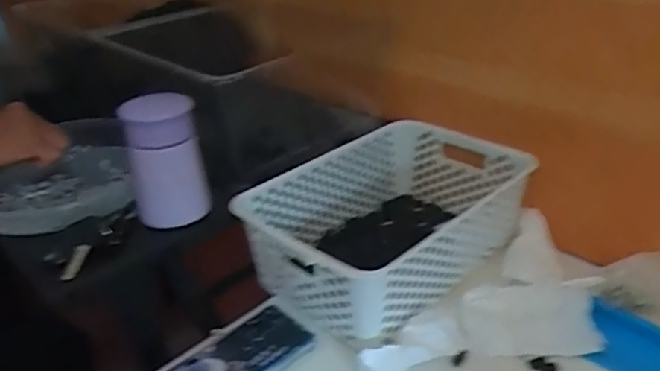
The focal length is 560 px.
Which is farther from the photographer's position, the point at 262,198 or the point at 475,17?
the point at 475,17

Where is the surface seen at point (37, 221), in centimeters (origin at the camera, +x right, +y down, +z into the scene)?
(-31.6, 3.9, 60.4)

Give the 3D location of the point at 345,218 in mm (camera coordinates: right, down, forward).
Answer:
(20, 44, 745)

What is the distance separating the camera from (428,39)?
834mm

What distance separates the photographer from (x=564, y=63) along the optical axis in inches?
34.37

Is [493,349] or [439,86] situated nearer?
[493,349]

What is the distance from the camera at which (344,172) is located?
0.739 m

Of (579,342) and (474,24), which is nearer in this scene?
(579,342)

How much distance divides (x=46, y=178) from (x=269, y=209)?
1.010 ft

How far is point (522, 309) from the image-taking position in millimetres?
606

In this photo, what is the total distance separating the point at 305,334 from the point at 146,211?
0.721 ft

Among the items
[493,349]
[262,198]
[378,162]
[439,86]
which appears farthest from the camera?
[439,86]

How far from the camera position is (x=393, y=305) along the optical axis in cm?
53.6

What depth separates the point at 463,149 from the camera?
29.54 inches

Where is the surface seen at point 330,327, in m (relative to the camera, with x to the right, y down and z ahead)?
(0.000, 0.143, 0.562)

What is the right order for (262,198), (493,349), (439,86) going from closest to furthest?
1. (493,349)
2. (262,198)
3. (439,86)

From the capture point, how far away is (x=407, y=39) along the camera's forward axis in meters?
0.821

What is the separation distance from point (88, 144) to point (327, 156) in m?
0.361

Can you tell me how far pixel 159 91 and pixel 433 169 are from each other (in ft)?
1.283

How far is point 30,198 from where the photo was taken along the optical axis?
26.77 inches

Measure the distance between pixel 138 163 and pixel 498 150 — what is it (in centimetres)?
43.5

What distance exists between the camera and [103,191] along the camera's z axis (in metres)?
0.680

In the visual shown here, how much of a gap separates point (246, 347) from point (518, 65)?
605 millimetres
